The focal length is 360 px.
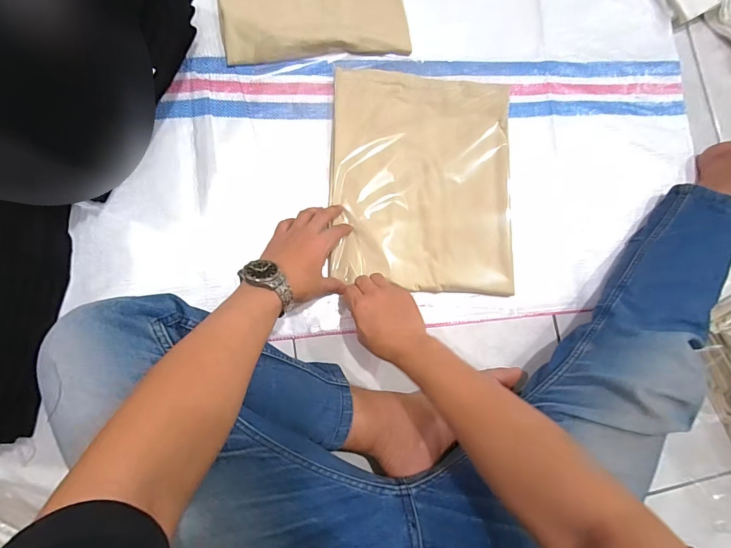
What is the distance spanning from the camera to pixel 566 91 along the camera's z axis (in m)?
0.608

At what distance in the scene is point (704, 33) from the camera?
0.656 m

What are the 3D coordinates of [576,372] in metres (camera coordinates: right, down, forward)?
(0.261, 0.122, 0.445)

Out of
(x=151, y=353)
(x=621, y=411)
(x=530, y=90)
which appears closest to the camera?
(x=151, y=353)

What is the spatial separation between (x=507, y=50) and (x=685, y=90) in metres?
0.329

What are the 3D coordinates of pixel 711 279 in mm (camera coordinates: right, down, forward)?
(501, 8, 522)

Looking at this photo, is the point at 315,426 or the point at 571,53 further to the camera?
the point at 571,53

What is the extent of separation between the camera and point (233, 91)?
1.745 feet

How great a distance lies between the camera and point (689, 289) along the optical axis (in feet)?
1.658

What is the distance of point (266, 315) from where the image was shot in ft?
1.240

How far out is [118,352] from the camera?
33.9 cm

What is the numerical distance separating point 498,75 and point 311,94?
0.309 metres

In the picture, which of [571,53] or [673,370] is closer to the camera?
[673,370]

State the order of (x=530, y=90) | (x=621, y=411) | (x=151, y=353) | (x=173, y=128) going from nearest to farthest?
(x=151, y=353)
(x=621, y=411)
(x=173, y=128)
(x=530, y=90)

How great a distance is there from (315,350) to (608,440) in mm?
363

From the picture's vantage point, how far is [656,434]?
0.396 metres

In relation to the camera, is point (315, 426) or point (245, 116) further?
point (245, 116)

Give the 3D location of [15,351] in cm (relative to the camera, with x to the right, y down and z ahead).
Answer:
(-38.8, 8.6, 39.9)

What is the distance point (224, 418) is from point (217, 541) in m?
0.114

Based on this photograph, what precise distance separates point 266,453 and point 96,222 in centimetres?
38.3

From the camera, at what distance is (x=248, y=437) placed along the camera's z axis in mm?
353

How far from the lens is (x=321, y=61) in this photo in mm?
552

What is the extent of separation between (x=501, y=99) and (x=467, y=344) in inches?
15.48
